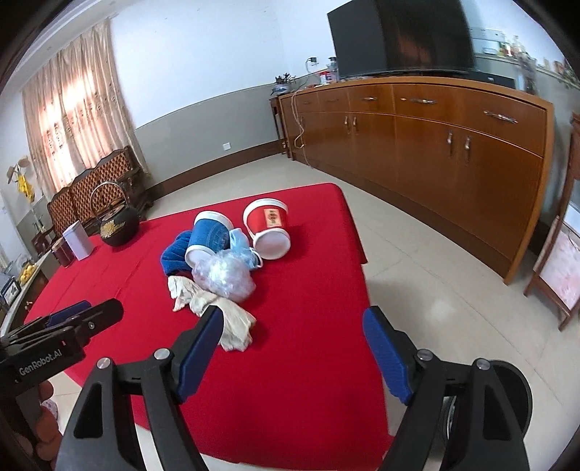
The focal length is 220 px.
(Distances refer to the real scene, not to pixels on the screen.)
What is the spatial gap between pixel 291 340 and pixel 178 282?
0.162 m

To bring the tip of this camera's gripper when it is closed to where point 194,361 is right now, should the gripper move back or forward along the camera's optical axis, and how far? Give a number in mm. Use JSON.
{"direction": "back", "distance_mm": 55}

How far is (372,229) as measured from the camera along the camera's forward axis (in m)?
1.110

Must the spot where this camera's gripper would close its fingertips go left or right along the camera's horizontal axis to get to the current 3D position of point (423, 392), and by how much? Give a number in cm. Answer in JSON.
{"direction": "right", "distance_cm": 4.2}

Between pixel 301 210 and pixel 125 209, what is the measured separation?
1.705 ft

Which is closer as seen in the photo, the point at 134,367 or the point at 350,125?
the point at 134,367

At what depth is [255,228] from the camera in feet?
1.038

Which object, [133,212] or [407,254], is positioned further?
[407,254]

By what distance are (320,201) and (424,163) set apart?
784 millimetres

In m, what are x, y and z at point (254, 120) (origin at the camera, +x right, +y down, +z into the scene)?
(-0.475, -1.628, 2.445)

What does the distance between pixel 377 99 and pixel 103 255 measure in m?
1.393

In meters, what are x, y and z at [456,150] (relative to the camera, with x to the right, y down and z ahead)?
(0.686, -0.412, 0.673)

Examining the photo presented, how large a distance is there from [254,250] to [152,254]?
0.303 metres

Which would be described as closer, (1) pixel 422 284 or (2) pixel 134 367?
(2) pixel 134 367

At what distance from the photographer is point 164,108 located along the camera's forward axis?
1.937m

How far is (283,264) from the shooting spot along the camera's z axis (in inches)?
12.46

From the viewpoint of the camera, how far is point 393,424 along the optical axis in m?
0.410

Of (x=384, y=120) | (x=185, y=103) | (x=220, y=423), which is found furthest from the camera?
(x=185, y=103)

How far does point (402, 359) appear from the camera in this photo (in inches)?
2.76

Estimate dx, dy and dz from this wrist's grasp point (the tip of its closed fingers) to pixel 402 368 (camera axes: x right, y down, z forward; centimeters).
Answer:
(4.0, 0.7, -6.3)

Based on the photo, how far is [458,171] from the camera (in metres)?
0.717

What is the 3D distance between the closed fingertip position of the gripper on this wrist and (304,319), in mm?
116

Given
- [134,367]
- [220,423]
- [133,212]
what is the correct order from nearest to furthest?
[134,367] → [220,423] → [133,212]

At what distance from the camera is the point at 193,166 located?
2466mm

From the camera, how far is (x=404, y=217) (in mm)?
1148

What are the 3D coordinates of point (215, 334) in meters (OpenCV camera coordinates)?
(-0.039, 0.042, 0.101)

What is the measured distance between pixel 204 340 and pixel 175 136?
2.858 metres
